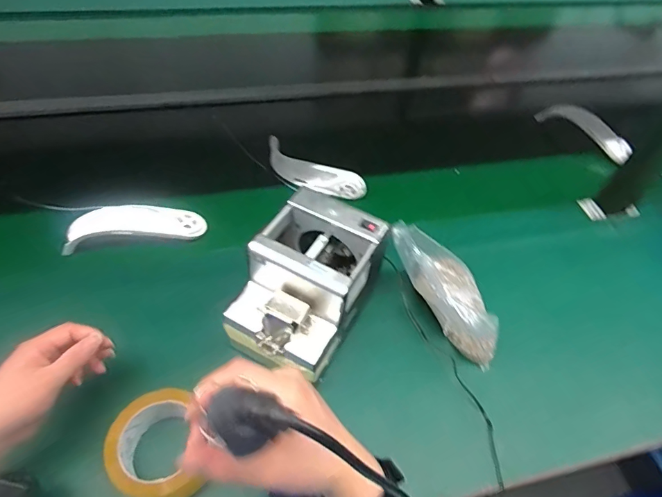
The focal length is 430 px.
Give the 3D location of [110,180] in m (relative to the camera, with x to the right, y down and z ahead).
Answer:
(-0.846, -0.260, 1.666)

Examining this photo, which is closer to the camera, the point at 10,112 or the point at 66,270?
the point at 66,270

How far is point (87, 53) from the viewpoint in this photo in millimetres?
1173

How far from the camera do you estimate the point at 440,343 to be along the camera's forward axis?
58.2 centimetres

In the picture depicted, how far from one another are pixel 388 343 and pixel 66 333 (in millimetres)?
377

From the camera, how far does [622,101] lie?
44.77 inches

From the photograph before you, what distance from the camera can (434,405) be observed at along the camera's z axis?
54.4cm

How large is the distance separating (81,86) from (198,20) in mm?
373

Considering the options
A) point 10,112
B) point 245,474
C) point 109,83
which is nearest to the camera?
point 245,474

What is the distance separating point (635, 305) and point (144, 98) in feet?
3.235

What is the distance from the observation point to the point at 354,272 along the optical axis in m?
0.478

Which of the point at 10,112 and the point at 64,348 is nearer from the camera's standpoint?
the point at 64,348

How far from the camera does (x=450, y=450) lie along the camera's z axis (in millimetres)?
509

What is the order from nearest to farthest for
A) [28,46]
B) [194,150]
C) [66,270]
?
[66,270], [28,46], [194,150]

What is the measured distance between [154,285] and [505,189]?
61.5 centimetres

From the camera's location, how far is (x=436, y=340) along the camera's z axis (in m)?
0.583

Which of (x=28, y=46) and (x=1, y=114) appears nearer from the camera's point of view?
(x=1, y=114)

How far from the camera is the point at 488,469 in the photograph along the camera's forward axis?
48.6cm

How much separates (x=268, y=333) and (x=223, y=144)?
1.255 metres

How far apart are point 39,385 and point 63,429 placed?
95 millimetres

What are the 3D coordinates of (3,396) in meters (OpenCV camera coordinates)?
(-0.300, 0.135, 0.398)

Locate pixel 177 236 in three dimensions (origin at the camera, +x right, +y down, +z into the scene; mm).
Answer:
(-233, -18, 661)

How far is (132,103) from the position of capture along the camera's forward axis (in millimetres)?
904
